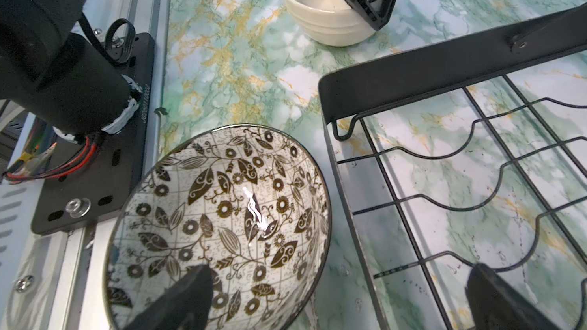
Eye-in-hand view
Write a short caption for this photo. A floral bowl sits beside a black wire rack on a green and white marbled surface.
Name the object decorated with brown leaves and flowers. It is a bowl.
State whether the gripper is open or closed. The gripper is open, with its blurry dark fingertips spread wide apart at the bottom of the view.
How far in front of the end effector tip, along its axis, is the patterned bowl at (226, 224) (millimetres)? 77 mm
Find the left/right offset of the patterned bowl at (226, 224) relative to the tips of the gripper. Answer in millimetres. left 77 mm
